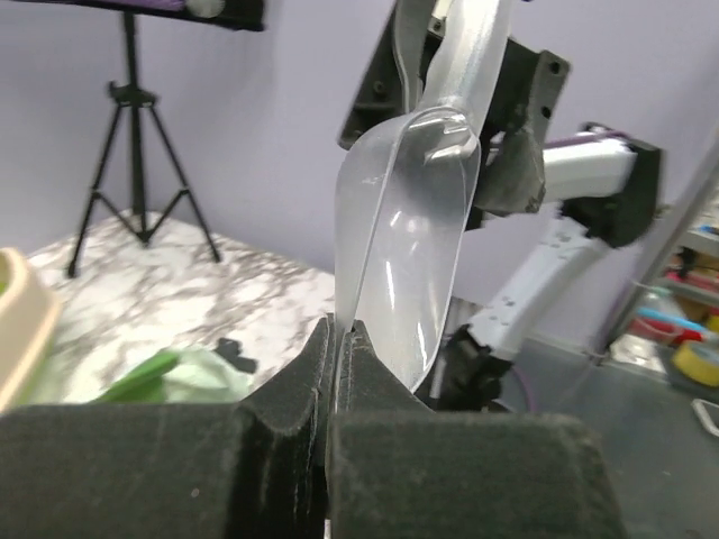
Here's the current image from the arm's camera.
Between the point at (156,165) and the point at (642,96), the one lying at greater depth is the point at (156,165).
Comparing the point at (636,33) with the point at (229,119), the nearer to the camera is the point at (636,33).
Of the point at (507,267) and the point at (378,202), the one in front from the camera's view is the point at (378,202).
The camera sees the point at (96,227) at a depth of 888 millimeters.
